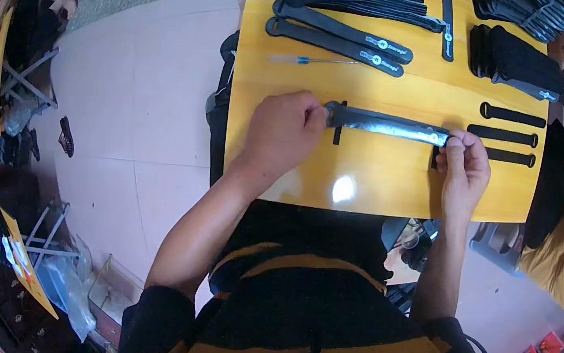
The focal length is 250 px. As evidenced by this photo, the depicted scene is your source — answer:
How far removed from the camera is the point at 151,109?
0.86 m

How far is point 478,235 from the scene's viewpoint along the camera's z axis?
0.79 meters

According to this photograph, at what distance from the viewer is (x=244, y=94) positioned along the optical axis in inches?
13.02

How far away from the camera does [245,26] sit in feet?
1.00

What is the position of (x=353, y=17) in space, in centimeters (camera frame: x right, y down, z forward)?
(9.6, -21.7, 28.0)

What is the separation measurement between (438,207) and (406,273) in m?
0.45

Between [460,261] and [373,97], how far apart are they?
27.9 cm

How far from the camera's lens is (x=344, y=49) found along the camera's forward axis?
0.29 meters

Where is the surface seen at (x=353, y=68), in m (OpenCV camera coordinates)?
(0.096, -0.145, 0.304)

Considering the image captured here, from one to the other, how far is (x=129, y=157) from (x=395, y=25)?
3.498 feet

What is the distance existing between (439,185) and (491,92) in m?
0.18

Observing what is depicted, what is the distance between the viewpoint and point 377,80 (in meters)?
0.30

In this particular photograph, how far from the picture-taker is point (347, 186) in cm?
35.1

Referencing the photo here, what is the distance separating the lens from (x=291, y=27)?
11.65 inches

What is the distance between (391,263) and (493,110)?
1.732 feet

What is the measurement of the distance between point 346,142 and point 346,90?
0.07 metres

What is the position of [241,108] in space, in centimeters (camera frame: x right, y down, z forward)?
(-5.7, -9.5, 33.8)

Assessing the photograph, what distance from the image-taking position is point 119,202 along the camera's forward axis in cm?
100.5
